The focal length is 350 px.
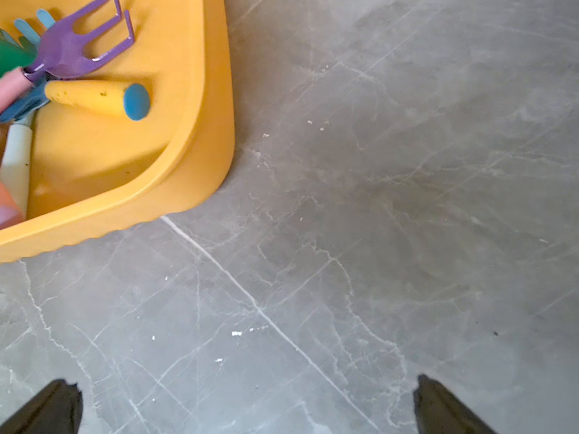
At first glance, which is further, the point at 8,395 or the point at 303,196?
the point at 8,395

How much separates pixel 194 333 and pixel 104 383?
73 mm

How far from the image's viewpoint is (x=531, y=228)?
18.0cm

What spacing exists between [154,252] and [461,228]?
0.590ft

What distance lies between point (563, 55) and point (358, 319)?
156mm

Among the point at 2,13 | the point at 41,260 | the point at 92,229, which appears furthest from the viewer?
the point at 2,13

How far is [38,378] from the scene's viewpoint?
0.772 ft

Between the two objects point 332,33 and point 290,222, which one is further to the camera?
point 332,33

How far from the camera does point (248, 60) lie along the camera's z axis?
9.65 inches

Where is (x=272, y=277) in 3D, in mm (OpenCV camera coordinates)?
(-11, 32, 206)

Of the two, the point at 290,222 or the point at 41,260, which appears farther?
the point at 41,260

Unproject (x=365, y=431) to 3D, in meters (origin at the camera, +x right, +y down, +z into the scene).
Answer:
(0.033, 0.092, 0.178)

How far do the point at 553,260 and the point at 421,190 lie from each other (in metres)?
0.06

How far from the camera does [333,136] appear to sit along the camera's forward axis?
0.21 meters

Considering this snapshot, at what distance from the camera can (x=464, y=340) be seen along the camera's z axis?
6.97 inches

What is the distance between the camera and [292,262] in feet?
0.67

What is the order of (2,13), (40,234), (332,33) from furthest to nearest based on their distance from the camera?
(2,13)
(332,33)
(40,234)

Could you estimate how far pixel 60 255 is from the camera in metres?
0.26

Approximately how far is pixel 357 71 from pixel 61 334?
263 mm

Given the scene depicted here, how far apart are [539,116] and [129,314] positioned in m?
0.25

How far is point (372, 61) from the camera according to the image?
0.719ft

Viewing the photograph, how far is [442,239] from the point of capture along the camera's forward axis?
0.19 m

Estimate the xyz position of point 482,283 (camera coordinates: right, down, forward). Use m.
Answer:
(0.085, 0.027, 0.180)
